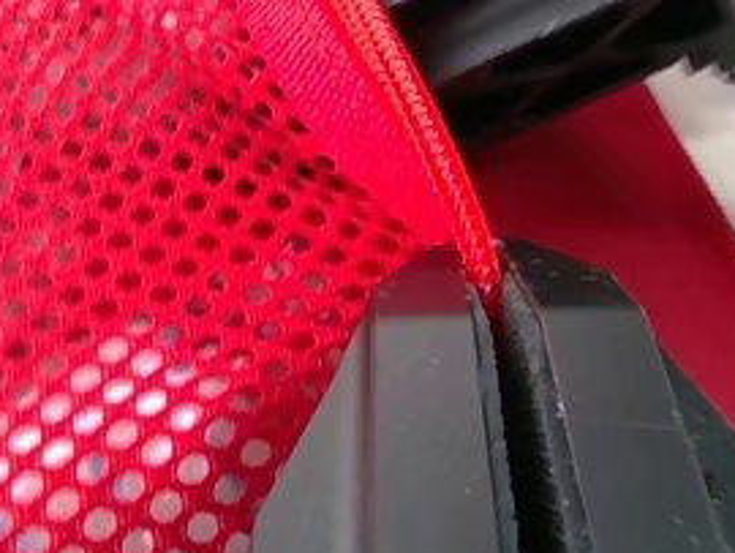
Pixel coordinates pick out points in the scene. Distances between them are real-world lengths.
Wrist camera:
[request] What distance is there between pixel (722, 546) and pixel (44, 390)?
[reply] Roughly 74 mm.
[request] What's the straight distance from pixel (104, 295) over to pixel (12, 543)?
[reply] Roughly 27 mm.
[request] Tell me how far into the scene pixel (104, 104) sits, measured from the camera.
[reply] Roughly 126 mm.
[request] Quick one: how much further out is pixel (153, 298) than pixel (722, 546)?
[reply] Roughly 56 mm.
[request] Give me the direct distance from pixel (104, 104) to pixel (553, 420).
[reply] Roughly 77 mm.
[request] Please tell me the depth of pixel (553, 420) as seen from the camera.
[reply] Roughly 68 mm.
